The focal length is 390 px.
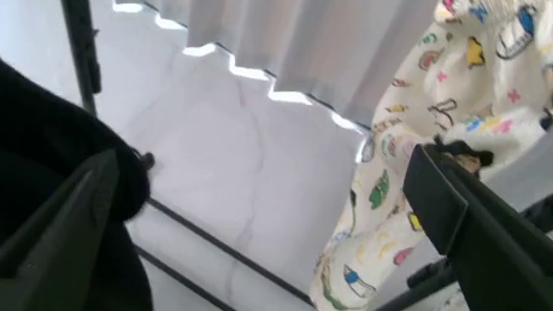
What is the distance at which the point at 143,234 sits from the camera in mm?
1054

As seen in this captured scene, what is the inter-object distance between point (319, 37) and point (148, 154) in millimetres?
661

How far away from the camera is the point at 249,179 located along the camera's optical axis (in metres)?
1.247

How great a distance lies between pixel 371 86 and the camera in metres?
1.302

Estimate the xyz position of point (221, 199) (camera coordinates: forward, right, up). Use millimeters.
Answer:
(1183, -173, -134)

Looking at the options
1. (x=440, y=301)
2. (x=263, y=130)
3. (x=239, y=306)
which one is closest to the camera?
(x=440, y=301)

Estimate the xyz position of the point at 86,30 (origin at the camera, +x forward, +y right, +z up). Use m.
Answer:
(0.616, -0.315, 0.207)

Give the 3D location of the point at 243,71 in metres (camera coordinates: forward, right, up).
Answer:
(1.477, -0.128, 0.316)

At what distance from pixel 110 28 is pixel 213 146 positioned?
0.645 meters

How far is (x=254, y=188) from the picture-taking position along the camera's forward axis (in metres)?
1.233

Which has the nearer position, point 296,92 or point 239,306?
point 239,306

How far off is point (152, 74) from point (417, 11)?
87.5cm

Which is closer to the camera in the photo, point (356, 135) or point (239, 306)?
point (239, 306)

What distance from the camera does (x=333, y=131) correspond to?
1415 mm

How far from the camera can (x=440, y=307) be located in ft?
2.198

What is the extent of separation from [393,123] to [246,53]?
42.59 inches

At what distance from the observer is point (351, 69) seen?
1309 millimetres

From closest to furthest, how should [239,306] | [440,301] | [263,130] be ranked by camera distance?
[440,301]
[239,306]
[263,130]

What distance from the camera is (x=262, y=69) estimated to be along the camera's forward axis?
58.80 inches

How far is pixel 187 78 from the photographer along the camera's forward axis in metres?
1.403

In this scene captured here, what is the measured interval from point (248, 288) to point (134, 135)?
603mm

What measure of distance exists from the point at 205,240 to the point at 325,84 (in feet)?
2.297

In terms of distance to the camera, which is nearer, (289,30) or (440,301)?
(440,301)
